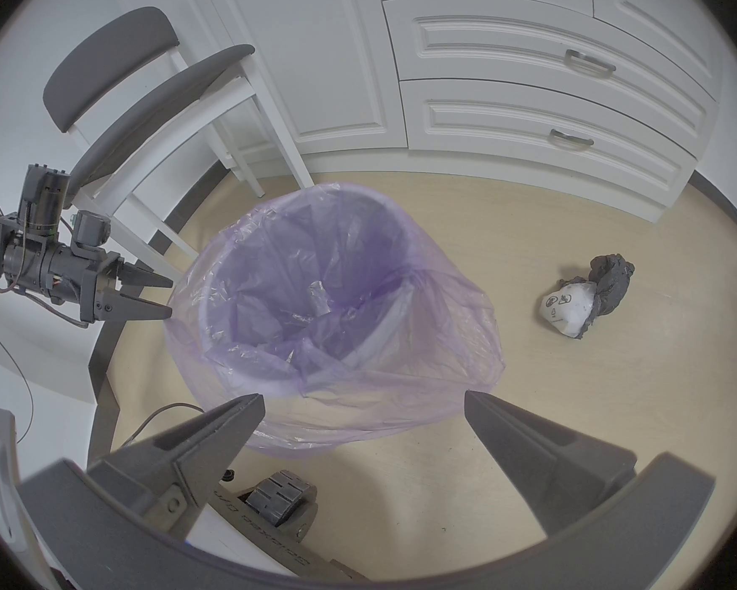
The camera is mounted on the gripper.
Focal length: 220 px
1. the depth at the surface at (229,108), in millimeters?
244 mm.
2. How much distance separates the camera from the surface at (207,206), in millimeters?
831 mm.
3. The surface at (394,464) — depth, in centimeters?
28.8 cm.
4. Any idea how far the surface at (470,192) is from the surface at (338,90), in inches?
16.8 in.
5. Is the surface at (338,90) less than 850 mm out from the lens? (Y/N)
Y.
